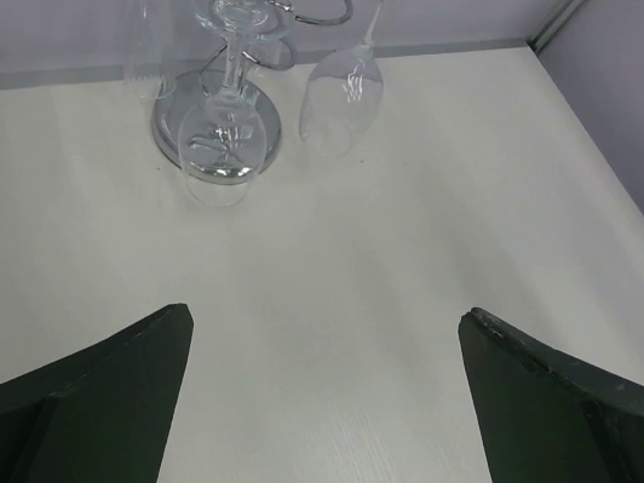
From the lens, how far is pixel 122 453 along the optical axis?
101 millimetres

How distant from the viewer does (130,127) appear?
51.9 cm

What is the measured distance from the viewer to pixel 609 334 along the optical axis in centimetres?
60.3

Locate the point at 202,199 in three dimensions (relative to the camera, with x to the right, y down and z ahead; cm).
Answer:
(-12.8, -4.5, 50.8)

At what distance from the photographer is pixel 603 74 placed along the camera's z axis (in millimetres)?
812

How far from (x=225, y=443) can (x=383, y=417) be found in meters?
0.155

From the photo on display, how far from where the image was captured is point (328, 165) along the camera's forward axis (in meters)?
0.583

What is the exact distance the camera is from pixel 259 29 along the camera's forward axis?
0.312m

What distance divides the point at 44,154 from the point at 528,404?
51.2cm

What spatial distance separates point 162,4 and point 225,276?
1.011 feet

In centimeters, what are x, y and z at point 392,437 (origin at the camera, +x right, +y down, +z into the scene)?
(6.9, 19.2, 45.6)

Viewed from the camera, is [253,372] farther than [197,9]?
Yes

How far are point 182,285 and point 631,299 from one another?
0.593 m

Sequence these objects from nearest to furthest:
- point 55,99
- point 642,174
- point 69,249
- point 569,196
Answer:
1. point 69,249
2. point 55,99
3. point 569,196
4. point 642,174

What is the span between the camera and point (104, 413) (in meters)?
0.093

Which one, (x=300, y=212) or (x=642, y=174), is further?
(x=642, y=174)

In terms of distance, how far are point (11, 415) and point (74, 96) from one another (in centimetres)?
53.7

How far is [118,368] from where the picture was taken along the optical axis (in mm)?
99

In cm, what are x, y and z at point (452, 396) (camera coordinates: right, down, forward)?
(13.8, 16.4, 49.6)

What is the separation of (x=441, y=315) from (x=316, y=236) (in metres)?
0.168

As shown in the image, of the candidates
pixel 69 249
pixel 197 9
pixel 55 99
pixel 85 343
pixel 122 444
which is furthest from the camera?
pixel 55 99

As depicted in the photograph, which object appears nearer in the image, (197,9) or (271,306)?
(197,9)

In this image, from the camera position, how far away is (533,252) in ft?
2.052
